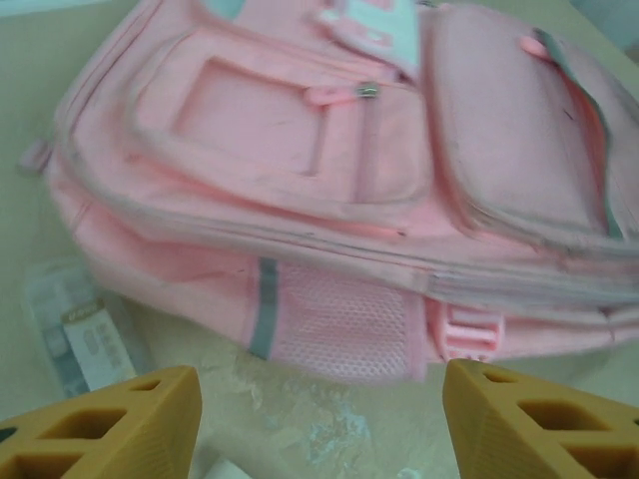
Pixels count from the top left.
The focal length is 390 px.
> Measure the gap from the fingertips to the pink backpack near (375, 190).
11.7 centimeters
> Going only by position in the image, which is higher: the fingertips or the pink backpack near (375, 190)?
the pink backpack near (375, 190)
